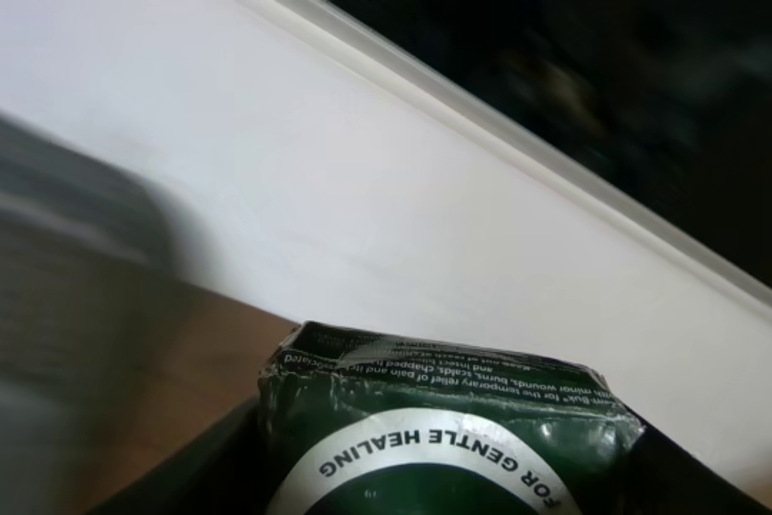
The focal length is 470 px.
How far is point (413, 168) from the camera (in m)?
0.494
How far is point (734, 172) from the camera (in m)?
1.057
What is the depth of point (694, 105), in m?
0.998
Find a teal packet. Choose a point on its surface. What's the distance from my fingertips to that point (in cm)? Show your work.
Where the fingertips would meet: pixel (416, 423), depth ≈ 9.5 cm
Teal packet: pixel (415, 427), depth ≈ 7.1 cm
Ahead = object depth − fingertip depth = 7.1 − 9.5 = -2.4 cm
Right of the fingertips ≈ 0.0 cm
Down from the fingertips ≈ -0.8 cm
Distance = √(ahead² + right² + down²) = √((-2.4)² + 0.0² + (-0.8)²) = 2.5 cm
